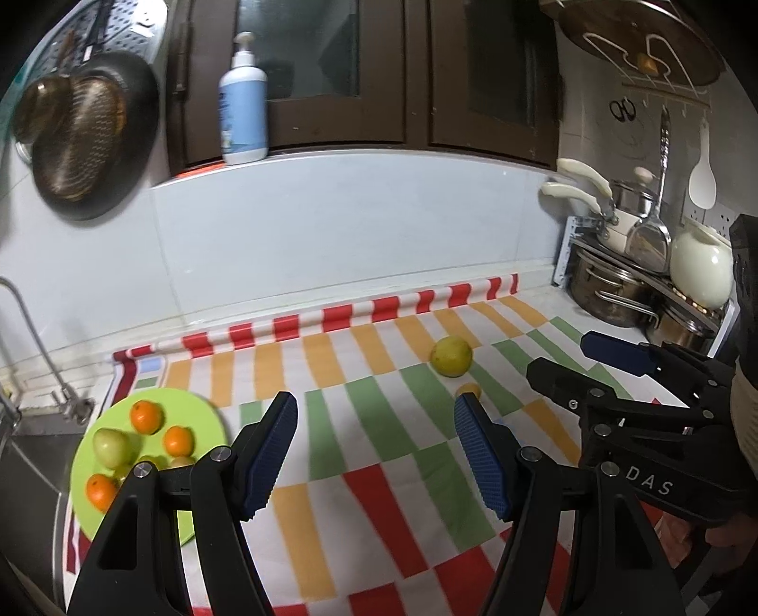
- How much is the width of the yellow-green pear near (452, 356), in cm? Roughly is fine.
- Approximately 5 cm.
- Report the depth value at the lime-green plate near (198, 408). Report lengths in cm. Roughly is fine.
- Approximately 27 cm.
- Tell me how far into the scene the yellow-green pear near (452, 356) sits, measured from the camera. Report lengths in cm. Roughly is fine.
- Approximately 32 cm.
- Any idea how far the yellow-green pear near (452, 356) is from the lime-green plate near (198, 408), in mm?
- Approximately 295 mm.
